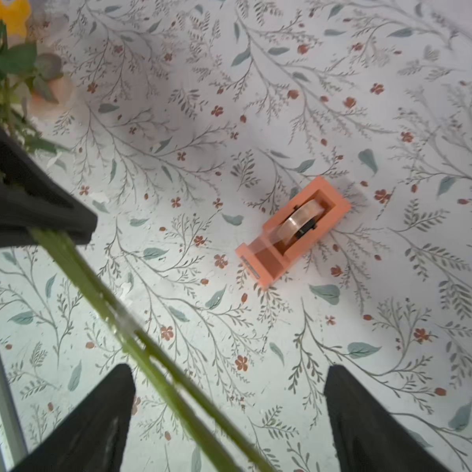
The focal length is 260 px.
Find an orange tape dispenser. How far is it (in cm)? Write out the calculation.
Location: (308, 217)
Edges: (248, 271), (337, 191)
Size in the image = √((337 - 248)² + (271 - 191)²) = 120 px
Actual size ≈ 11.3 cm
Distance from the camera = focal length · actual size / size in the image = 260 · 11.3 / 120 = 24.5 cm
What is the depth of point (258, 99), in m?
0.37
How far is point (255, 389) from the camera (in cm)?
27.4
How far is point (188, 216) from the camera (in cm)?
33.5
